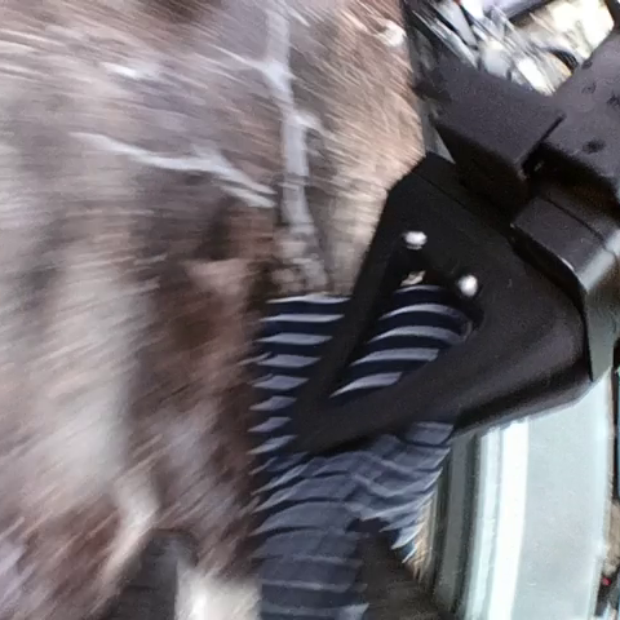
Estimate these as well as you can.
Please find the distance between the striped cloth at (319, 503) and the gripper's fingertips.
(A) 1.6 centimetres
(B) 2.7 centimetres
(C) 0.9 centimetres
Answer:
(B)
